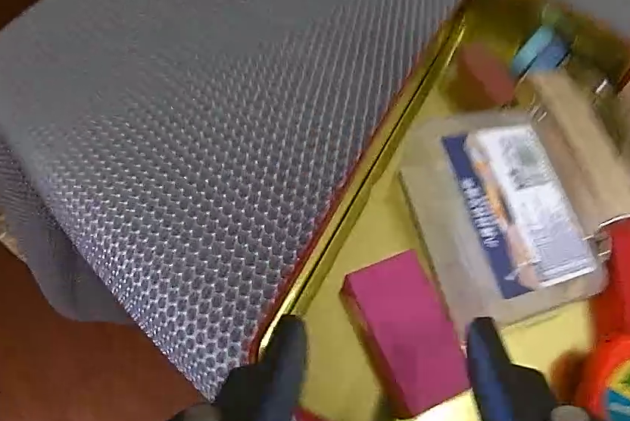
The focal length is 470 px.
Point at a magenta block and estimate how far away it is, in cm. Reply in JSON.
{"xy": [408, 339], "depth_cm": 16.6}
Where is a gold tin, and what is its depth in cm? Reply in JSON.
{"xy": [340, 263], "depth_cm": 19.2}
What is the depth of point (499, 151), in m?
0.19
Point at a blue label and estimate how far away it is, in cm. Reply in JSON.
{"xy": [506, 210], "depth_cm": 17.9}
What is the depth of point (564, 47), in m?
0.25
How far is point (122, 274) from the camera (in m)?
0.18
